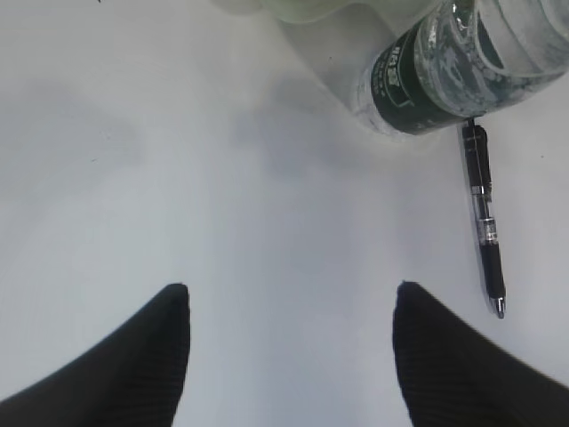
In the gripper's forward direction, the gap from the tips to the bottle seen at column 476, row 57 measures 3.6 inches.
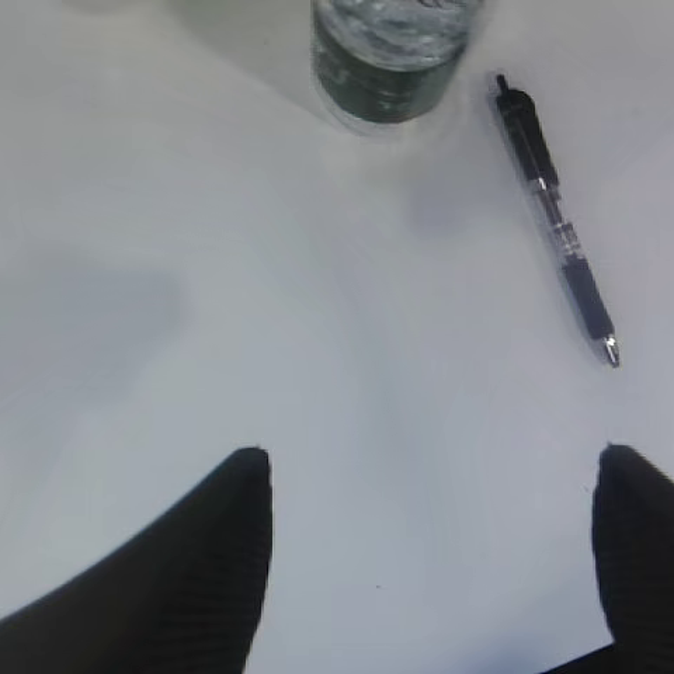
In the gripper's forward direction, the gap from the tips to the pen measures 8.9 inches.
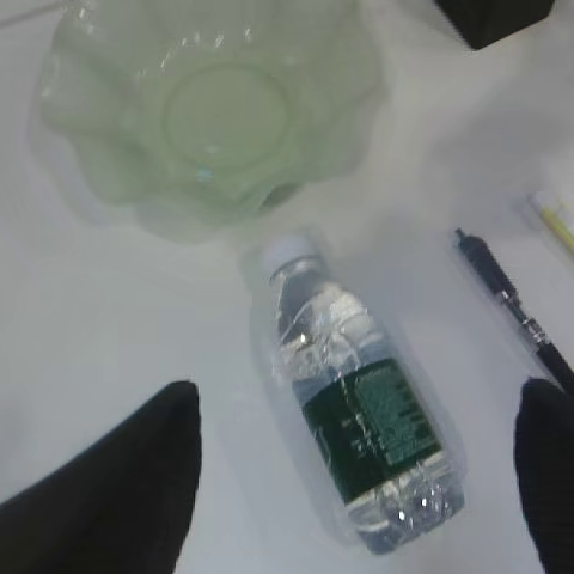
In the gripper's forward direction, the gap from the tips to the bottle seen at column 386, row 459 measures 5.3 inches.
